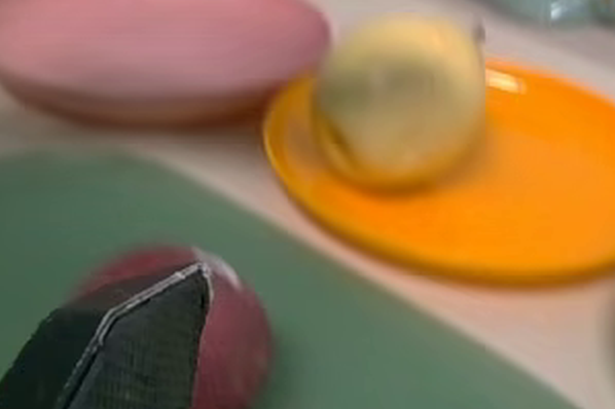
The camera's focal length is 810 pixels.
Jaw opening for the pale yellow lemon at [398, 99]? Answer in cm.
It measures about 7.2 cm.
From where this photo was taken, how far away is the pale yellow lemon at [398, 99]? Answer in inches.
Around 12.9 in.
